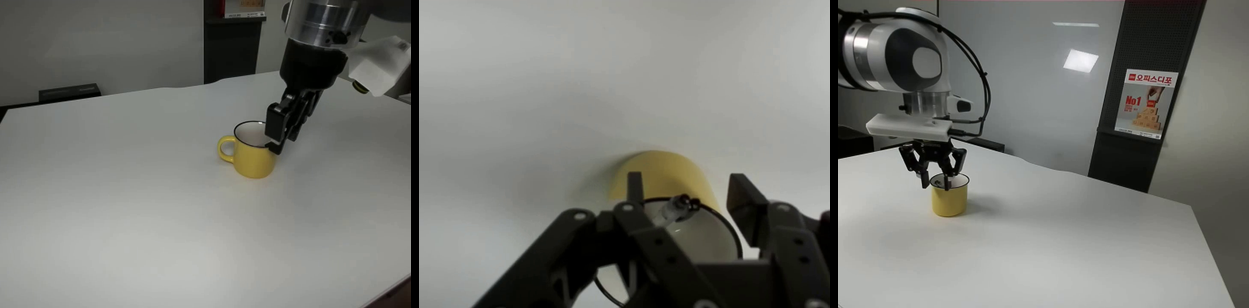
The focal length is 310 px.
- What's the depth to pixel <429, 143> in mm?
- Around 263 mm.
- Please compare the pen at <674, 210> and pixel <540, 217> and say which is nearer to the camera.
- The pen at <674, 210>.
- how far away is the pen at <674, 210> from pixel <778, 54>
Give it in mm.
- Around 140 mm.
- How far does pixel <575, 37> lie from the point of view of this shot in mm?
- Around 222 mm.
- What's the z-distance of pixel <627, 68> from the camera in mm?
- Around 229 mm.
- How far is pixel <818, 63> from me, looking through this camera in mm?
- Around 222 mm.
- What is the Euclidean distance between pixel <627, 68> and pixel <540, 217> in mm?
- Around 158 mm.
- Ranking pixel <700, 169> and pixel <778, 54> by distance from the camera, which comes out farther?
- Pixel <700, 169>.
